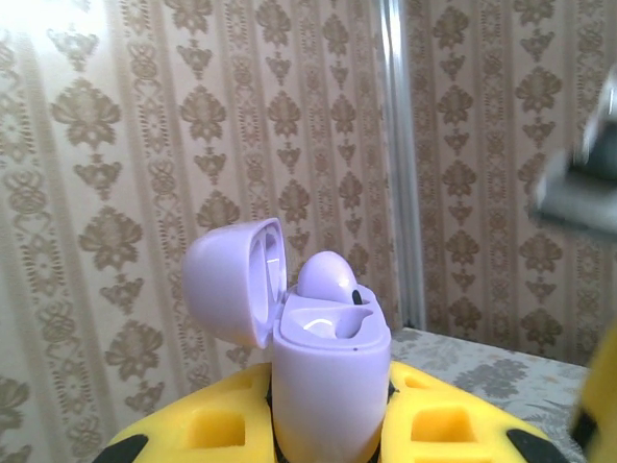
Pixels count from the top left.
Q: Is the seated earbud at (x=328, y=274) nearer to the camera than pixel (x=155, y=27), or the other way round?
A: The seated earbud at (x=328, y=274).
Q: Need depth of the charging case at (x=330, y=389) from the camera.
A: 6.0 centimeters.
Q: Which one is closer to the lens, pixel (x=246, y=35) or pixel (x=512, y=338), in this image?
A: Pixel (x=246, y=35).
